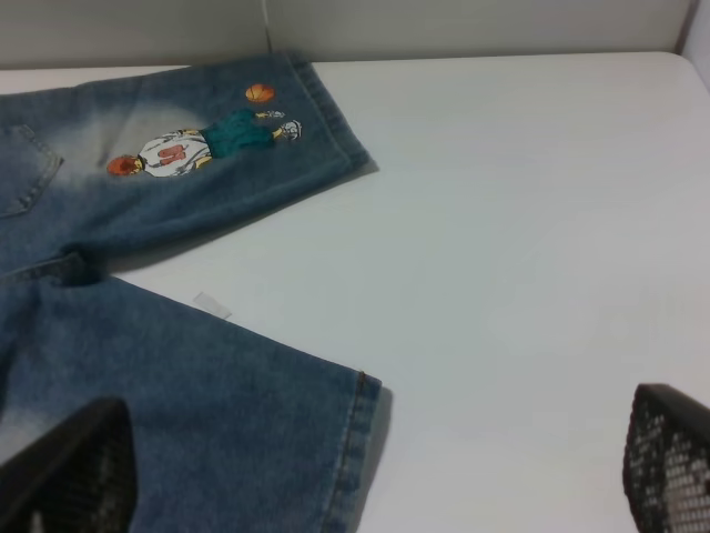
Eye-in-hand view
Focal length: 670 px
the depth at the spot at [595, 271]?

49.5cm

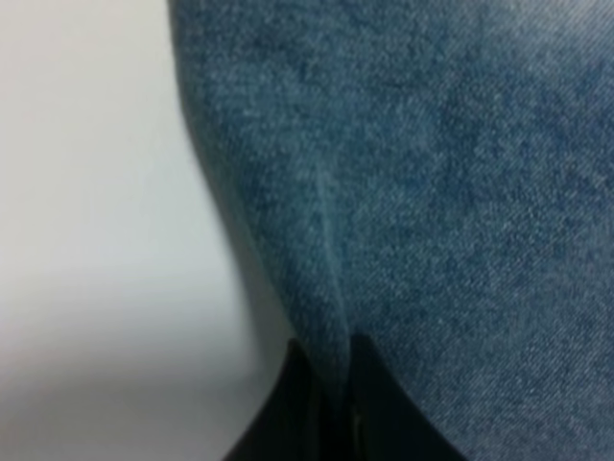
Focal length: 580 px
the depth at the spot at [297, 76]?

10.4cm

